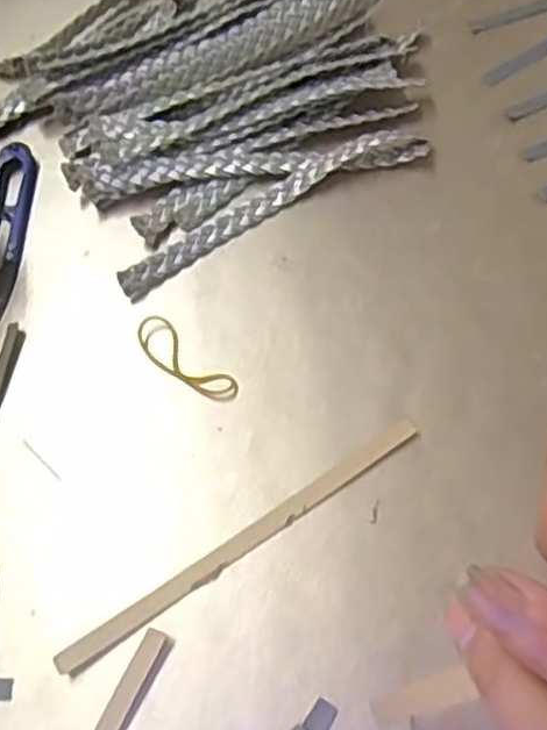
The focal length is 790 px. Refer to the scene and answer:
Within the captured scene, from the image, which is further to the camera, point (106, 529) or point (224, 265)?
point (224, 265)

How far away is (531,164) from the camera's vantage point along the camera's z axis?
1.296 ft

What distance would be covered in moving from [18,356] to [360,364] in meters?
0.162

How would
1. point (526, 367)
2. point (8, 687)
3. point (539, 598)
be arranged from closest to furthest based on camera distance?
point (539, 598) → point (8, 687) → point (526, 367)

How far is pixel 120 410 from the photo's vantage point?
1.165ft

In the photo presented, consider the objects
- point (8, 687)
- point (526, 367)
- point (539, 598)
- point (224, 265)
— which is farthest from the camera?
point (224, 265)

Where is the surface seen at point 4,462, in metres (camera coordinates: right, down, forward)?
(-0.121, 0.044, 0.353)

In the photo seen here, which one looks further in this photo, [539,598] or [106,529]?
[106,529]

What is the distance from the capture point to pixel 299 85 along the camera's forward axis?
1.344 ft

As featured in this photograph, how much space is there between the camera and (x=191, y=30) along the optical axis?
0.433m

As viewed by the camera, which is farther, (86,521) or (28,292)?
(28,292)

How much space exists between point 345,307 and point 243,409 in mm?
69

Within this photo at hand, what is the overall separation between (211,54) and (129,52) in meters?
0.044

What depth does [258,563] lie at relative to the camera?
0.326m

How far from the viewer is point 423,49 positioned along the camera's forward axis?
430mm

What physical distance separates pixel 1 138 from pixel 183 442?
0.207m

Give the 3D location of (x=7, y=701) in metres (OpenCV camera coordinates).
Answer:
(-0.105, 0.133, 0.312)

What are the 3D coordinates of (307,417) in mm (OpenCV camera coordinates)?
(15, 24, 353)

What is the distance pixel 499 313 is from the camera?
1.194ft

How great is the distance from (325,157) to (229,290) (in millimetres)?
84

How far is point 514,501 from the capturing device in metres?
0.325

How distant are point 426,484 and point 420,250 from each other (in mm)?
117

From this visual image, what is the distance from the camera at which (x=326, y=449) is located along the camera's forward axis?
34.5 centimetres
